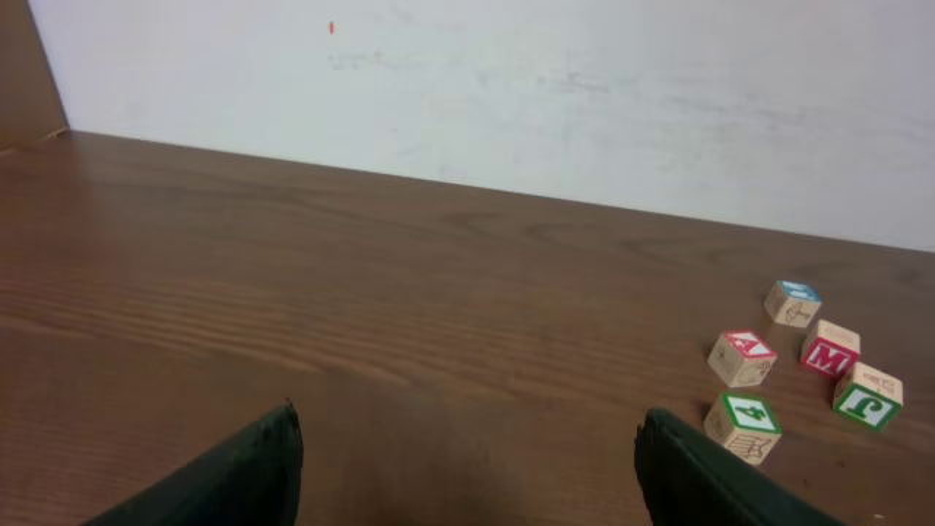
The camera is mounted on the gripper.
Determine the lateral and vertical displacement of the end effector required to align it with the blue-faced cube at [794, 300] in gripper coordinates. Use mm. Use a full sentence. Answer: To center the blue-faced cube at [794, 300] on the tool axis, the gripper moves 287 millimeters to the right and 141 millimeters down.
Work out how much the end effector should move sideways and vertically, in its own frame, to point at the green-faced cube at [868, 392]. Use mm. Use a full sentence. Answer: Aligning the claw with the green-faced cube at [868, 392] in the end effector's frame takes 279 millimeters to the right and 153 millimeters down.
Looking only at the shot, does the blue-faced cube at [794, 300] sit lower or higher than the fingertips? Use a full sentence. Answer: The blue-faced cube at [794, 300] is higher in the shot.
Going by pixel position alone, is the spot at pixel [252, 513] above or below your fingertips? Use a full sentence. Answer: In the image, the spot at pixel [252, 513] is below the fingertips.
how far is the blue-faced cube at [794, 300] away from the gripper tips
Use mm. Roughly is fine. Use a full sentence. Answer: From the end effector fingertips to the blue-faced cube at [794, 300] it is 433 millimeters.
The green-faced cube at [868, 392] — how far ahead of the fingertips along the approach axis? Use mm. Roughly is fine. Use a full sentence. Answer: In the gripper's forward direction, the gap from the tips to the green-faced cube at [868, 392] measures 186 millimeters.
